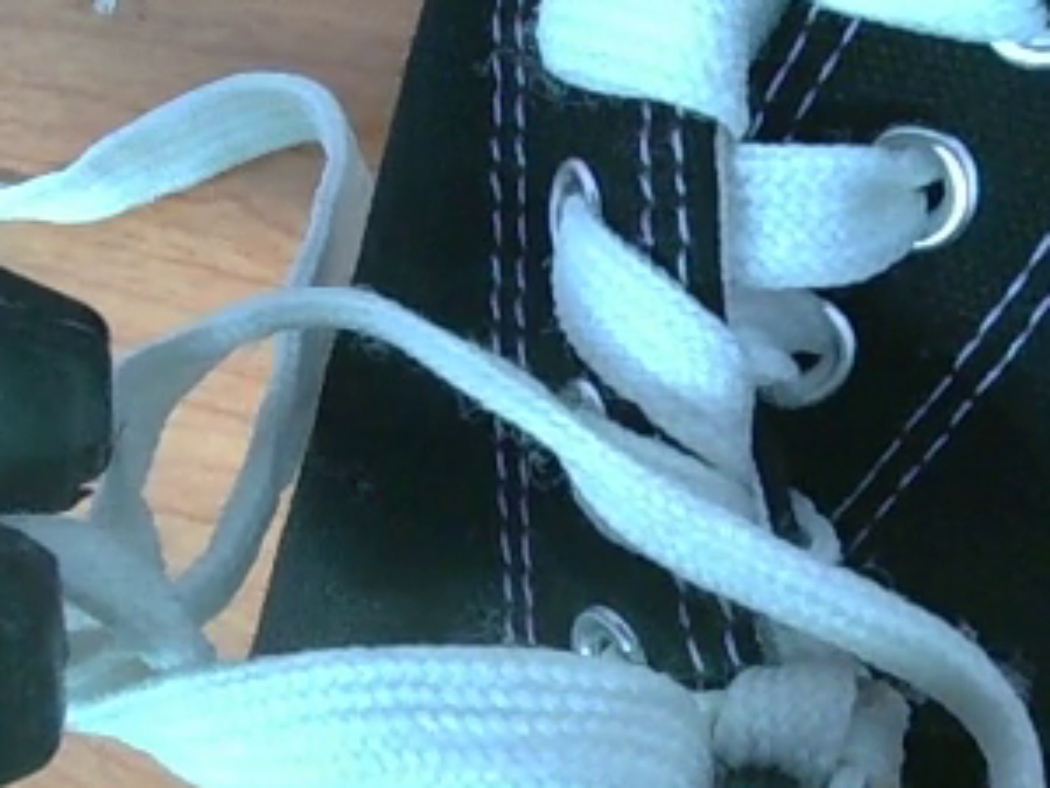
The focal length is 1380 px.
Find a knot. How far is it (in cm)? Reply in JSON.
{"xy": [806, 719], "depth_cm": 8.9}
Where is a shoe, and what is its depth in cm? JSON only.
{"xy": [1009, 64], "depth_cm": 9.4}
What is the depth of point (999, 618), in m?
0.098
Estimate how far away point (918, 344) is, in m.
0.101
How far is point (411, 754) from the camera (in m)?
0.086
